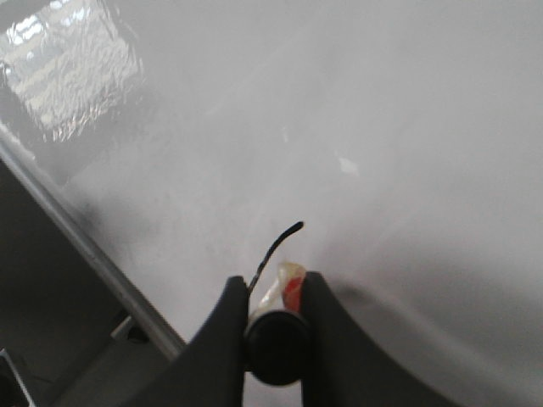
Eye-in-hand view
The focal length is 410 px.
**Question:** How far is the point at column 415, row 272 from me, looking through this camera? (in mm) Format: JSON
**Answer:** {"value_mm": 164}

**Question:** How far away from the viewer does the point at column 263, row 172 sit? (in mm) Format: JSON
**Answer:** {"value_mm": 206}

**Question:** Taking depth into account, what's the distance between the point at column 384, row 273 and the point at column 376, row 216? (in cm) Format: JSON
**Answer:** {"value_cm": 2.4}

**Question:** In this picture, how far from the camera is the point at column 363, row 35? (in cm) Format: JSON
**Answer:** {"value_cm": 17.6}

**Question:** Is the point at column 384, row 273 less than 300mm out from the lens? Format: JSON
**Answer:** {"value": true}

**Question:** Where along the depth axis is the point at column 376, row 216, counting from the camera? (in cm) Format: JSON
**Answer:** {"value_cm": 17.3}

